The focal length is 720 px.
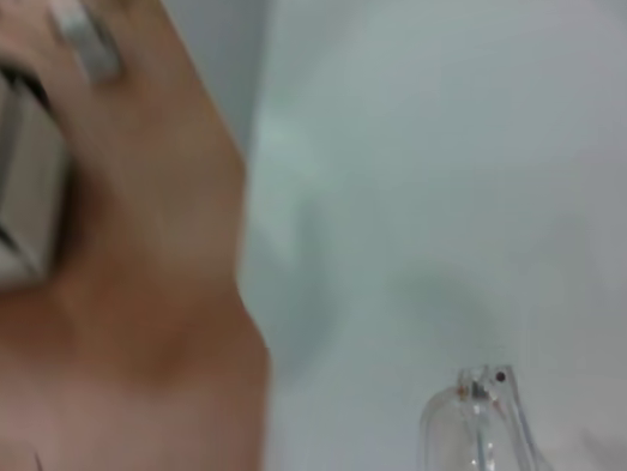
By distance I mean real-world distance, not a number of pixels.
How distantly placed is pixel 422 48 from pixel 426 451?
0.253 meters

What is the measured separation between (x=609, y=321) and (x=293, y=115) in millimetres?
217

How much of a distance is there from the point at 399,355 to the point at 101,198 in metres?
0.702

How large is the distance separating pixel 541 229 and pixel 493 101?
93 millimetres

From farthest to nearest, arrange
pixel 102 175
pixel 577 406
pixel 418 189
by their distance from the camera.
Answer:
pixel 102 175, pixel 418 189, pixel 577 406

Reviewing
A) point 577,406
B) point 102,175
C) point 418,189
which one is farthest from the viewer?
point 102,175

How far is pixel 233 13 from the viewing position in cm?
54.6

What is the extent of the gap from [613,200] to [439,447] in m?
0.154

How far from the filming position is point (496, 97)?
0.425 metres

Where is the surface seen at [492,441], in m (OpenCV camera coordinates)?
(0.078, 0.090, 0.319)

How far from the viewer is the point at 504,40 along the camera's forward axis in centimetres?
44.8

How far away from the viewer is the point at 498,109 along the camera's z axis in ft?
1.378

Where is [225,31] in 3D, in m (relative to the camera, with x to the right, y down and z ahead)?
(-0.067, -0.155, 0.558)

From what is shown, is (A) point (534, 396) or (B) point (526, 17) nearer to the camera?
(A) point (534, 396)

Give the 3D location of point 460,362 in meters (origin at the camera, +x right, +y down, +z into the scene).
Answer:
(0.069, 0.060, 0.341)

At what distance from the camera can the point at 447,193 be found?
39.4 centimetres

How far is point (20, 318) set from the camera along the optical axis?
89.0 cm

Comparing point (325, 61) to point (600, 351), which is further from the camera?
point (325, 61)

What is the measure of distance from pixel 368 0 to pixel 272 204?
0.555ft

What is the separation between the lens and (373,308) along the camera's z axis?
36.5 centimetres

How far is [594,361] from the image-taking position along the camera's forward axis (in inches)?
12.92

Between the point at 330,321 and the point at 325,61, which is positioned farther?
the point at 325,61

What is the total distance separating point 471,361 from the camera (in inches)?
13.38
